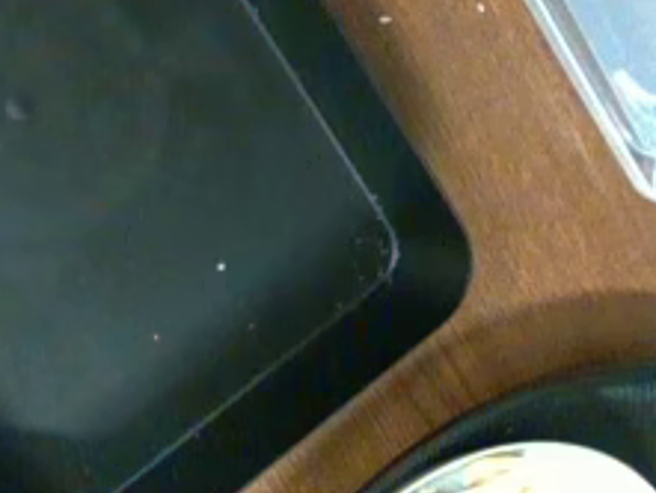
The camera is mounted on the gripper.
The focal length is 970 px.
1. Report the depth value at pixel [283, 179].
33.8 cm
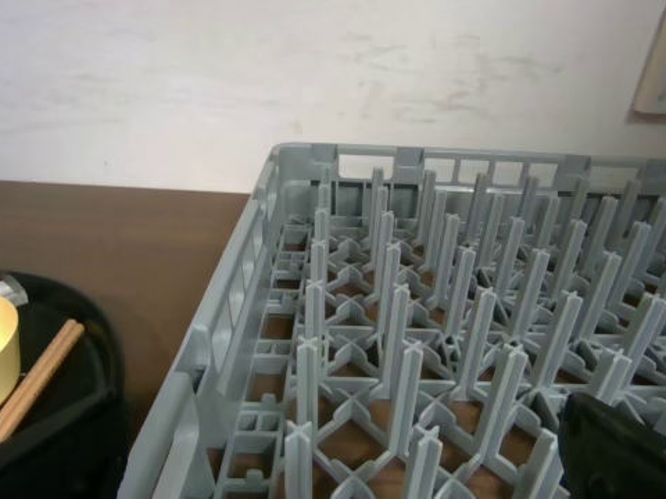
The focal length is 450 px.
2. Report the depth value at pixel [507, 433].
28.8 cm
